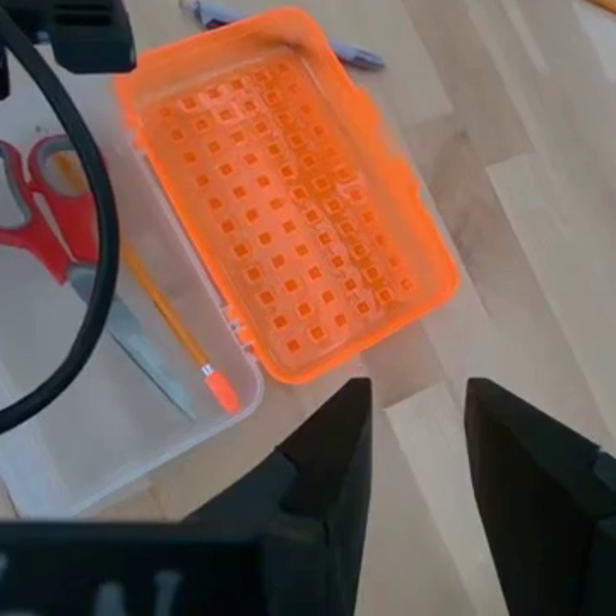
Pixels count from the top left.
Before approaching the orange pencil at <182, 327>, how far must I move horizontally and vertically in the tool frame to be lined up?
5.0 inches to the left / 2.9 inches down
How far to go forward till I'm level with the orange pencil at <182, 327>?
8.4 inches
